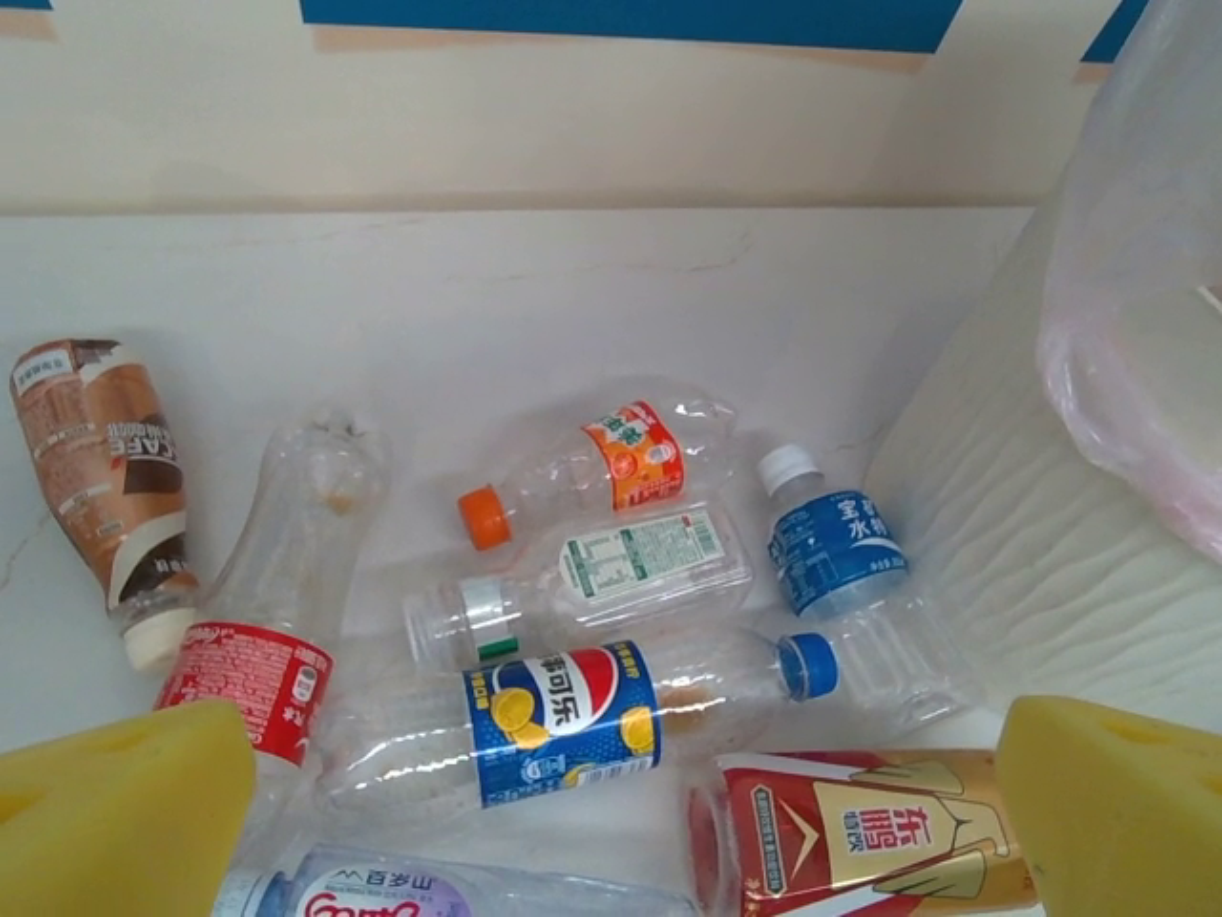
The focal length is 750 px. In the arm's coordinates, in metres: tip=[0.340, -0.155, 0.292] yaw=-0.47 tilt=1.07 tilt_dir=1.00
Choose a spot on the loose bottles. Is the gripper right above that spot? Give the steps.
Loose bottles: pixel (573, 717)
Going straight down, the gripper lands at: (509, 912)
Error right in the picture ≈ 0.019 m
Error up in the picture ≈ 0.065 m
Picture right, in the arm's axes = (cos(yaw), sin(yaw)) = (cos(-0.47), sin(-0.47)) = (0.892, -0.453)
Picture up, in the arm's axes = (-sin(yaw), cos(yaw)) = (0.453, 0.892)
Move = error right × picture right + error up × picture up = 0.019 × (0.892, -0.453) + 0.065 × (0.453, 0.892) = (0.046, 0.049) m
New position = tip + move = (0.340, -0.155) + (0.046, 0.049) = (0.386, -0.106) m
Length of the move = √(0.046² + 0.049²) = 0.067 m
Lined up (within 0.02 m)? 0.067 ≥ 0.02, so no
